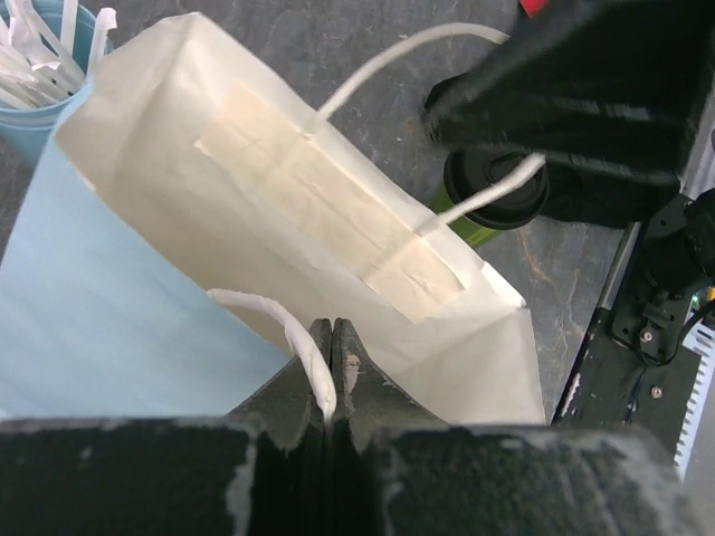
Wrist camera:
From the lens, the spot at pixel [587, 109] is about 14 cm away.
The real-world distance between the spot at pixel [333, 251] and the spot at pixel [134, 67] is approximately 13 cm.
The camera is separated from the spot at pixel [202, 57] by 21 cm.
From the viewpoint of this photo, the spot at pixel [304, 239] is 26 cm away.
Of the spot at pixel [561, 331] and the spot at pixel [267, 262], the one nearer the lens is the spot at pixel [267, 262].
The spot at pixel [333, 251] is more remote from the camera than the spot at pixel [134, 67] by 6 cm.
